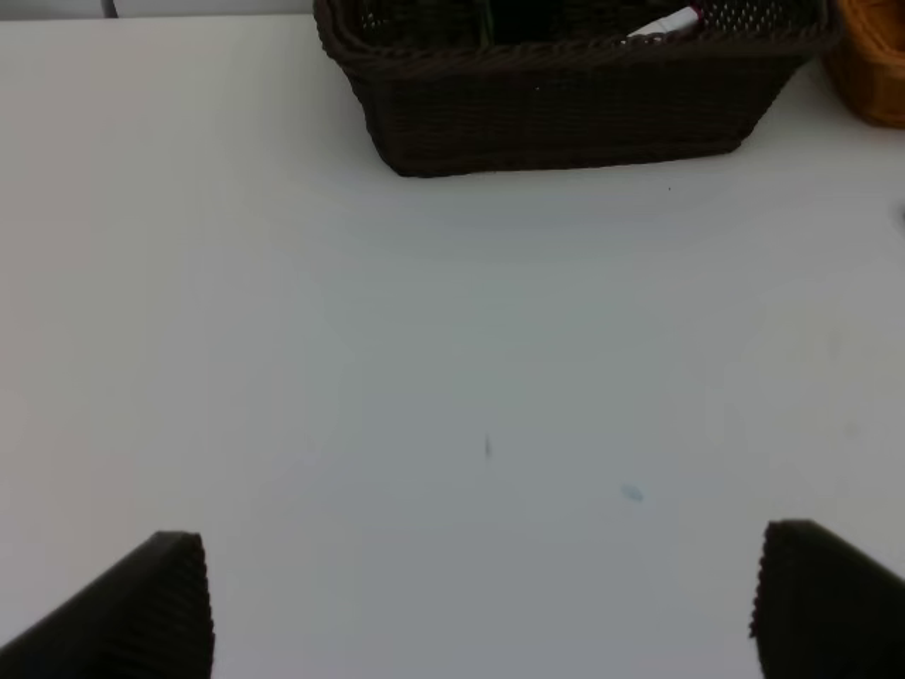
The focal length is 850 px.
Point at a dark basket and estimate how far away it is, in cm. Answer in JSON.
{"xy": [566, 112], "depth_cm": 49.7}
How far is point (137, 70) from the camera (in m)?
0.582
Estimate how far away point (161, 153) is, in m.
0.538
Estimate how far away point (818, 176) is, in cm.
56.5
